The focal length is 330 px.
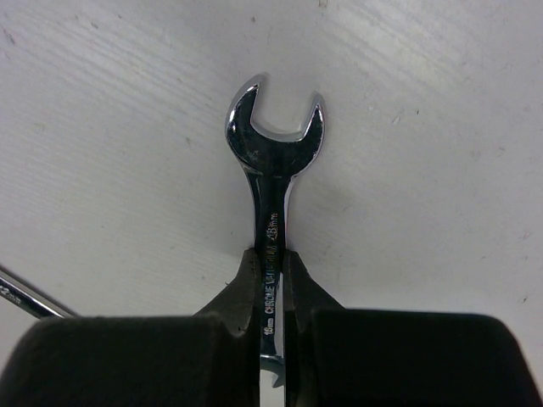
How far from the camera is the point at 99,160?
0.12 meters

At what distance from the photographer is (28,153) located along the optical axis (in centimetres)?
12.2

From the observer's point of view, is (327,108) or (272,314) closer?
(327,108)

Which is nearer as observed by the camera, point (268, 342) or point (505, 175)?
point (505, 175)

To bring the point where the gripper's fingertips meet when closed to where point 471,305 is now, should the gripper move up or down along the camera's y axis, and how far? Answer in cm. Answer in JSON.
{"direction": "down", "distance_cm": 2.6}

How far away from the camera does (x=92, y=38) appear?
10.1cm

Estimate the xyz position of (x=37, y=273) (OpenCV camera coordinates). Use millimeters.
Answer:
(-111, 32, 154)

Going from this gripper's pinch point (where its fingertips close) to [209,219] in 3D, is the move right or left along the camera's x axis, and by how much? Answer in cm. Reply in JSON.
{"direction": "left", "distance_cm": 2.5}

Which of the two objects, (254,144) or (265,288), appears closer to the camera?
(254,144)

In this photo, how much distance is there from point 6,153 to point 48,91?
0.03 metres

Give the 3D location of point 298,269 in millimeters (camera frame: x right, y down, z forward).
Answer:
(8, 22, 117)

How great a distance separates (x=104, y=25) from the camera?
3.89 inches

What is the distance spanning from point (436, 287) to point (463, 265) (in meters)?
0.02

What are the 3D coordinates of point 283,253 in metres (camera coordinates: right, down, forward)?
(0.003, 0.020, 0.139)

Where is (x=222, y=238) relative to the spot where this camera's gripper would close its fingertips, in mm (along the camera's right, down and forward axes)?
(-20, -9, -7)

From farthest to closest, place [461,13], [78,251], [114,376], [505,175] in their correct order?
1. [78,251]
2. [505,175]
3. [461,13]
4. [114,376]

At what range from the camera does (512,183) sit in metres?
0.13

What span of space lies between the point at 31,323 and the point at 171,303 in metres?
0.08

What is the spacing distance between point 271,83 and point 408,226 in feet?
0.26

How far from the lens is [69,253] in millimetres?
147

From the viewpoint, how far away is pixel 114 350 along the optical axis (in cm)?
3.2

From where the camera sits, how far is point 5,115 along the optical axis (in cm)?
11.4

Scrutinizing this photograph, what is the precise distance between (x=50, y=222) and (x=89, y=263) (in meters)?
0.02

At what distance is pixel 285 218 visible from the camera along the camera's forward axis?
5.18 inches

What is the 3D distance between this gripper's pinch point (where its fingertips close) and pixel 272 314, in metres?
0.03

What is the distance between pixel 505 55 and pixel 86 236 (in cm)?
16.8

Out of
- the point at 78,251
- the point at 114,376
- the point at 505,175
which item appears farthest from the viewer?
the point at 78,251
